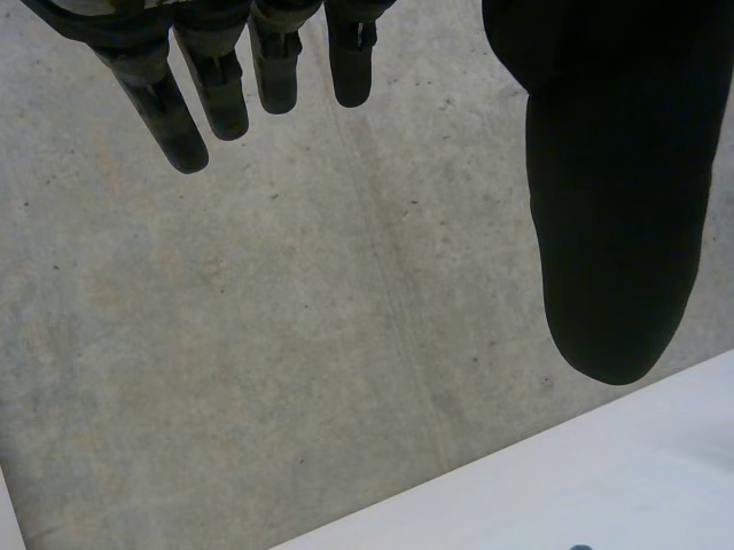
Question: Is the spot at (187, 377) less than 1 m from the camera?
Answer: yes

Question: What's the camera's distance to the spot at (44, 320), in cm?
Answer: 60 cm

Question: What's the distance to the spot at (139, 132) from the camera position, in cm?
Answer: 64 cm

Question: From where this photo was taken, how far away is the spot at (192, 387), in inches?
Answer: 25 in

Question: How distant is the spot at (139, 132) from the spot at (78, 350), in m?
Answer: 0.32 m

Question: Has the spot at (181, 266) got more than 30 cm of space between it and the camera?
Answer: yes

